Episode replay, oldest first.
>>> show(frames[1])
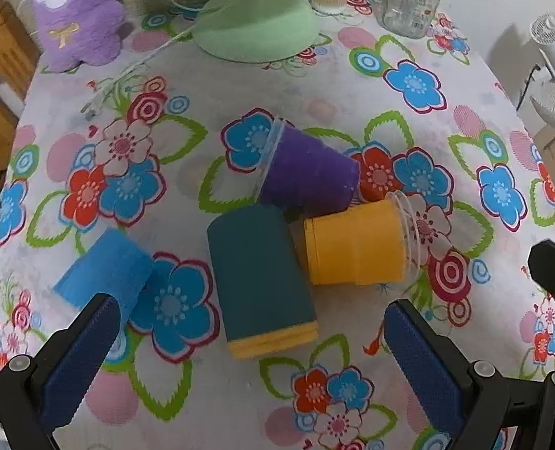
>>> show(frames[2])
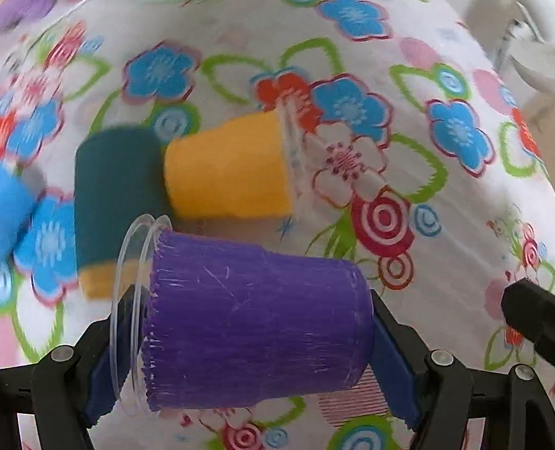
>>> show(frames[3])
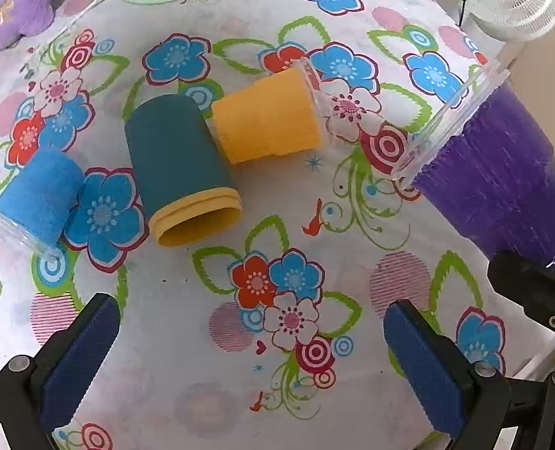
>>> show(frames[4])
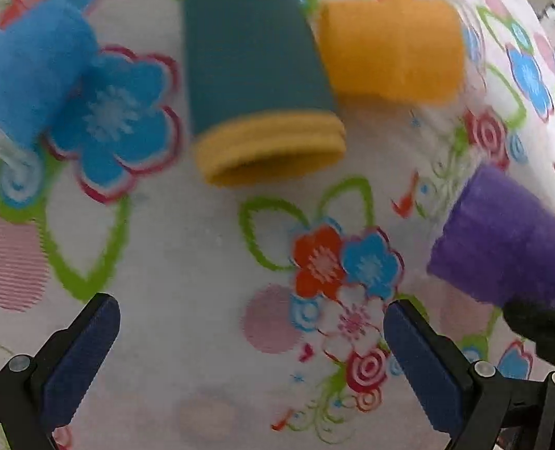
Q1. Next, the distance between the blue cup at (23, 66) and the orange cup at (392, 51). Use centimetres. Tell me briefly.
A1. About 17.7 cm, straight-line.

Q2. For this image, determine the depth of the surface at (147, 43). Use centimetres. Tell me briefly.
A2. The camera is 16.0 cm from the surface at (147, 43).

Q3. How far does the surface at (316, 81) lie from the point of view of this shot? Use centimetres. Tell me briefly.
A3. About 12.2 cm from the camera.

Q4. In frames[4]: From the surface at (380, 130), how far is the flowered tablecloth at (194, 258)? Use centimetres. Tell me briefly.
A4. Best guess: 13.1 cm.

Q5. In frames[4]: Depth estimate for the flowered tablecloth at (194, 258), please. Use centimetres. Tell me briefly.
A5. It's roughly 15.7 cm from the lens.

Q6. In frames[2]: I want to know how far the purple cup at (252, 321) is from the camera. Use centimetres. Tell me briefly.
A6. Close to 8.7 cm.

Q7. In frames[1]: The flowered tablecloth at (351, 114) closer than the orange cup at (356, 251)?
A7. no

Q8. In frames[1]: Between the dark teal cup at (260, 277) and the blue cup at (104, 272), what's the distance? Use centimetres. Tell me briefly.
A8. 11.6 cm or so.

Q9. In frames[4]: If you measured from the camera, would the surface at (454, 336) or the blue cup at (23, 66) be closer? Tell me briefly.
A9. It's the blue cup at (23, 66).

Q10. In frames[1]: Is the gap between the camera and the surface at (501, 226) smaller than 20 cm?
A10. no

